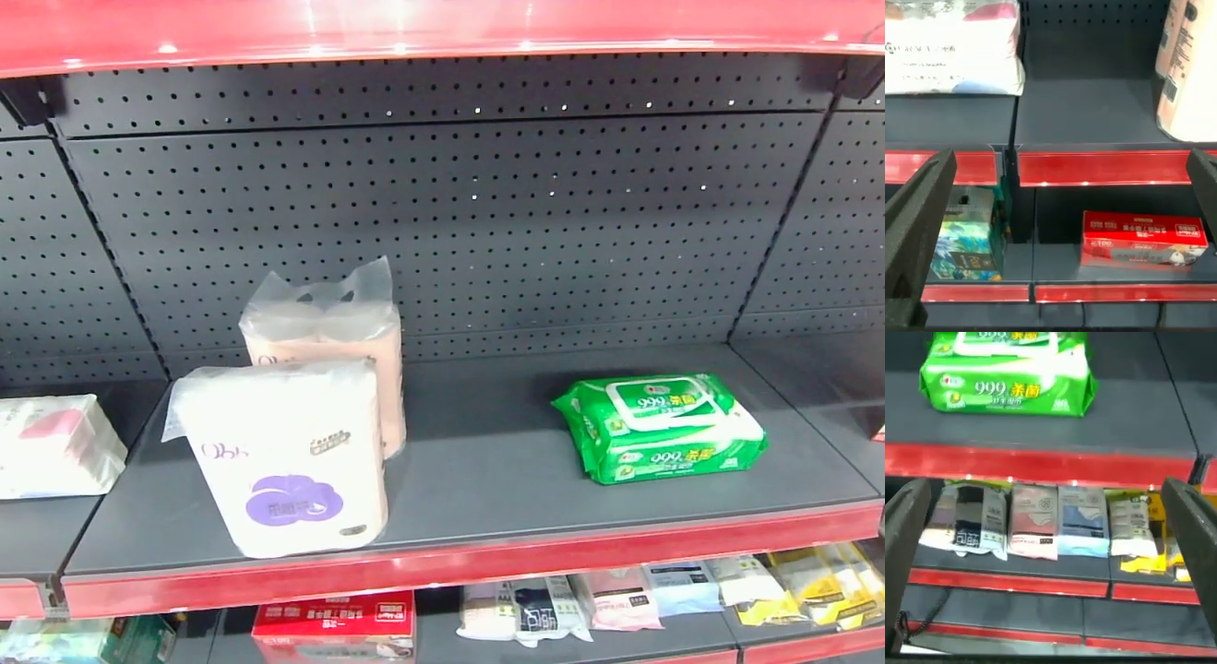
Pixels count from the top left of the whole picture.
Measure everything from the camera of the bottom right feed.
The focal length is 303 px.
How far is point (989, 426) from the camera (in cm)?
36.0
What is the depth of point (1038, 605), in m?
1.035
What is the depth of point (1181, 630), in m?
0.980
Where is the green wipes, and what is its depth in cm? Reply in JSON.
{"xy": [1007, 374], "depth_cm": 33.3}
